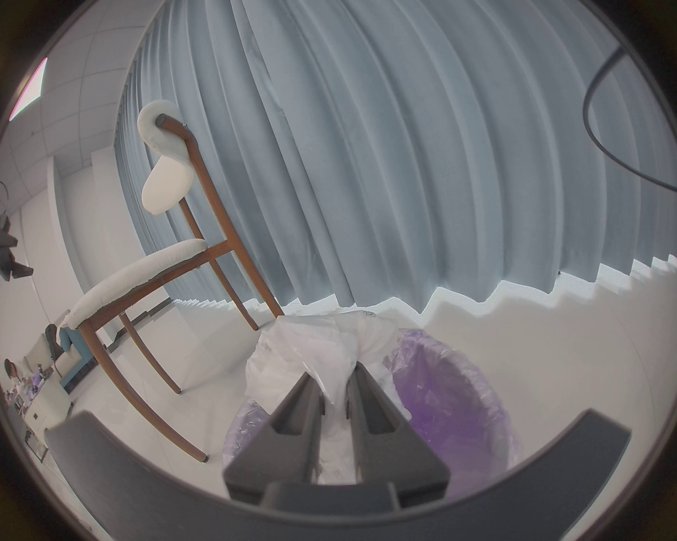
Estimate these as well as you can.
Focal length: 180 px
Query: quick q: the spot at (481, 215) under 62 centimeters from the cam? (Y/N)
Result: Y
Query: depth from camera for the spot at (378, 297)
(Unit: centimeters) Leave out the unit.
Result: 59.7
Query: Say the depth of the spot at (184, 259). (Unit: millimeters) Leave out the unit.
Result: 304
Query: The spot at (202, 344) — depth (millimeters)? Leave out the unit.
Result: 780
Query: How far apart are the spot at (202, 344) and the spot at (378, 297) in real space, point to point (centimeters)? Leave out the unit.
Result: 91.4
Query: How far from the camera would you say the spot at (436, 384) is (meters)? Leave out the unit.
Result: 0.139
